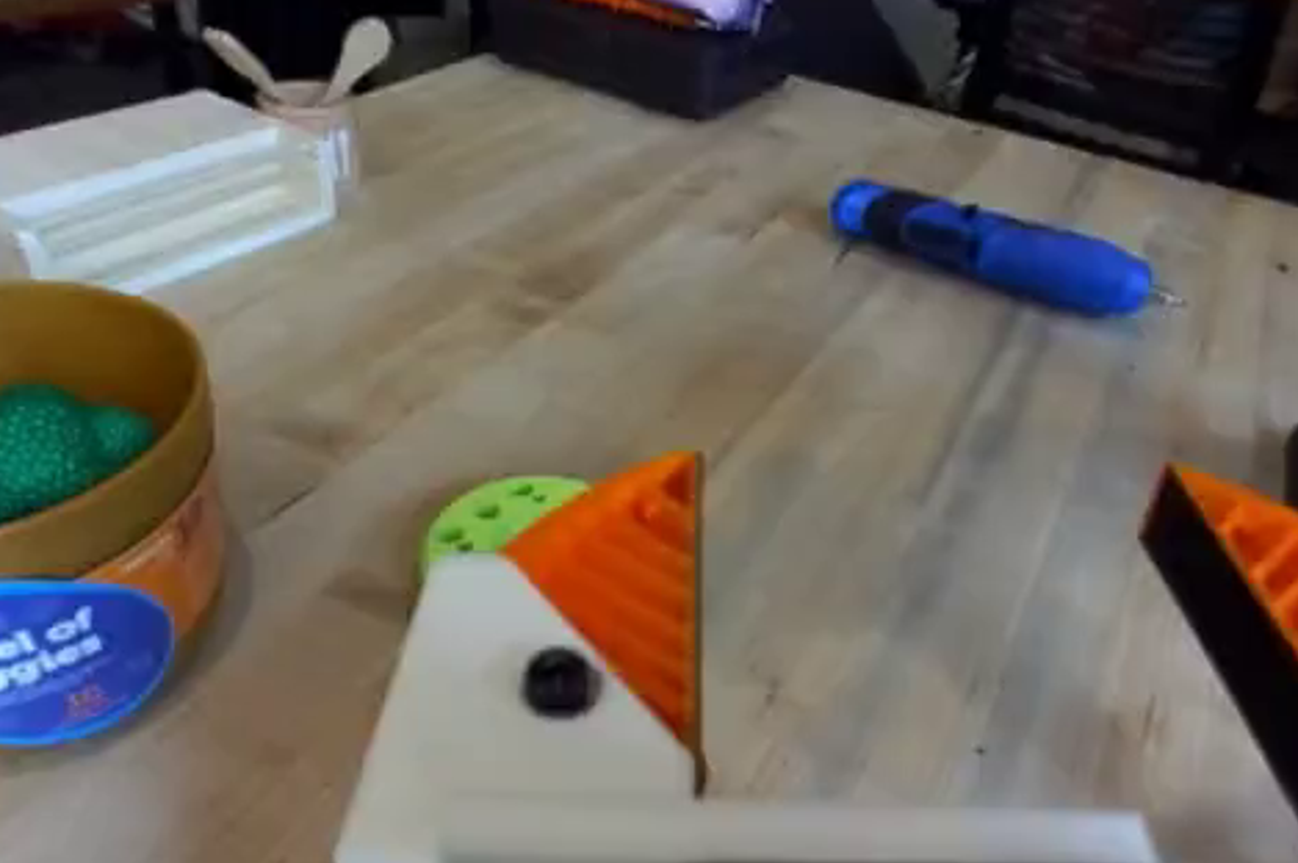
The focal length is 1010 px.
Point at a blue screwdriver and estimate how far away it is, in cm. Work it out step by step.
Position in the image: (1061, 269)
Edge pixels: (830, 208), (1181, 300)
Size in the image = √((1181 − 830)² + (300 − 208)²) = 363 px
Real size ≈ 24.3 cm
Distance = focal length × real size ÷ size in the image = 1010 × 24.3 ÷ 363 = 67.6 cm
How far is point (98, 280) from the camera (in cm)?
53.7
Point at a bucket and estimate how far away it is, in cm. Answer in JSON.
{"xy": [4, 634], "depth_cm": 27.0}
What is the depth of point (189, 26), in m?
2.94
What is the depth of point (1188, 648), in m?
0.41
